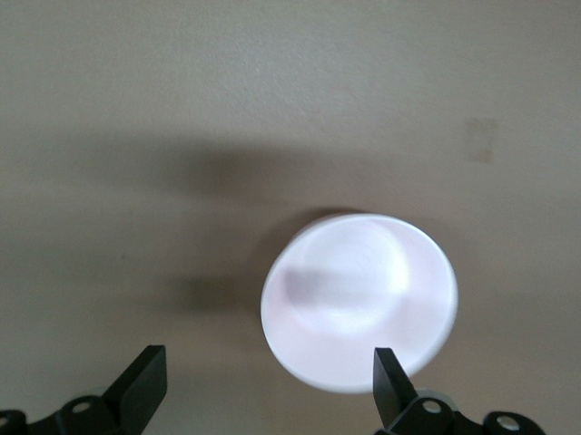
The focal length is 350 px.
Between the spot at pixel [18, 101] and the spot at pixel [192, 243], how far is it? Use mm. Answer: Roughly 133 mm in a straight line.
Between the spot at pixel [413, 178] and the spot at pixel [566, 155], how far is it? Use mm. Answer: Roughly 111 mm in a straight line.
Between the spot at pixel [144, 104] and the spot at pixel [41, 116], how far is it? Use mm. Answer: Roughly 62 mm in a straight line.
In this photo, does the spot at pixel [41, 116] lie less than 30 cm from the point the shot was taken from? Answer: yes
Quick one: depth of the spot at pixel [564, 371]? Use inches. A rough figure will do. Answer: Around 12 in.
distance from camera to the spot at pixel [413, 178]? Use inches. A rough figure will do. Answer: 9 in or so.
